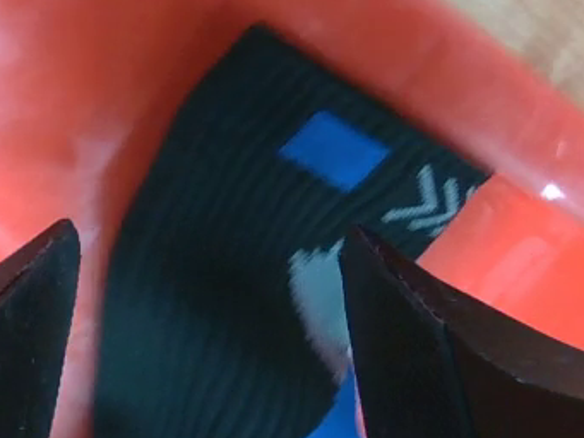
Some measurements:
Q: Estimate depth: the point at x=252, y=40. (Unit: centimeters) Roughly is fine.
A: 16 centimeters
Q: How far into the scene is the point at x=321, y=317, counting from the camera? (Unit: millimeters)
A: 180 millimeters
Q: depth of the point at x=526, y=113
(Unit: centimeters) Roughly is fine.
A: 19 centimeters
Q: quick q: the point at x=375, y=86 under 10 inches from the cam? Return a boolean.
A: true
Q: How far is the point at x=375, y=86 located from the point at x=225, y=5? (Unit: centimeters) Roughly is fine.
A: 4 centimeters
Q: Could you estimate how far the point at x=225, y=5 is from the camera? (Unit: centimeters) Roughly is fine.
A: 15 centimeters
